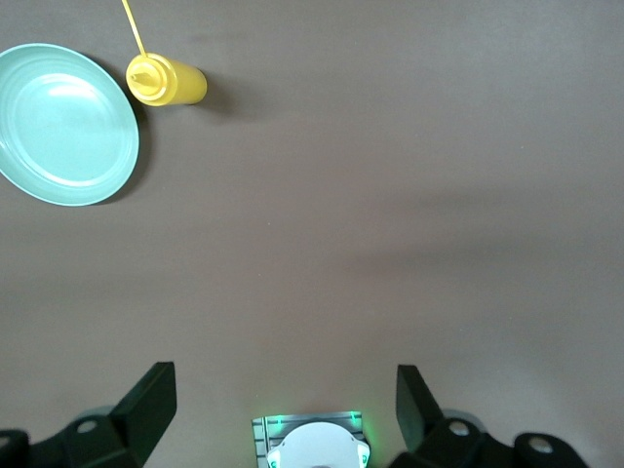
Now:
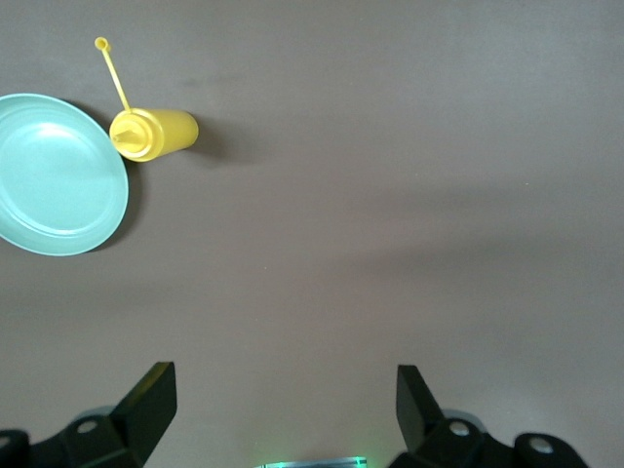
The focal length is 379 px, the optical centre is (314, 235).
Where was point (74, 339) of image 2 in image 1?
[83, 291]
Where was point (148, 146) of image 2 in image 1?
[163, 89]
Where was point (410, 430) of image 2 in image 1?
on the gripper
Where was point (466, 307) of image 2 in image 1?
[461, 268]
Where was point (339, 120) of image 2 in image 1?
[343, 79]
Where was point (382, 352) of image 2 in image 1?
[379, 310]
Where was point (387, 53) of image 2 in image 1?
[391, 13]
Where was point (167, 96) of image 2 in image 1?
[177, 51]
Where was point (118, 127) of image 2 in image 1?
[135, 68]
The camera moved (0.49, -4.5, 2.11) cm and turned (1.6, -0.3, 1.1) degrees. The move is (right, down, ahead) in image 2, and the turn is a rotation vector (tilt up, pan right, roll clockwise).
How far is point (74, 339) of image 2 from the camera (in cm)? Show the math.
In image 1: (83, 291)
Lens distortion: small
With the camera's turn undone = (83, 291) rotated by (-1.6, 0.3, -1.1) degrees = (86, 306)
Parallax in y = 306 − 339 = -33 px
Pixels from centre = 306 − 235 = 71 px
Depth = (focal length × move down − pixels from centre × move ahead) / parallax = (379 × (-4.5) − 71 × 2.11) / (-33) = (-1705.5 − 149.81) / (-33) = -1855.31 / (-33) = 56.2 cm
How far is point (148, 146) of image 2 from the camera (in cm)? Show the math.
In image 1: (163, 89)
Lens distortion: small
With the camera's turn undone = (163, 89) rotated by (-1.6, 0.3, -1.1) degrees = (164, 104)
Parallax in y = 104 − 146 = -42 px
Pixels from centre = 104 − 235 = -131 px
Depth = (focal length × move down − pixels from centre × move ahead) / parallax = (379 × (-4.5) − (-131) × 2.11) / (-42) = (-1705.5 − (-276.41)) / (-42) = -1429.09 / (-42) = 34.0 cm
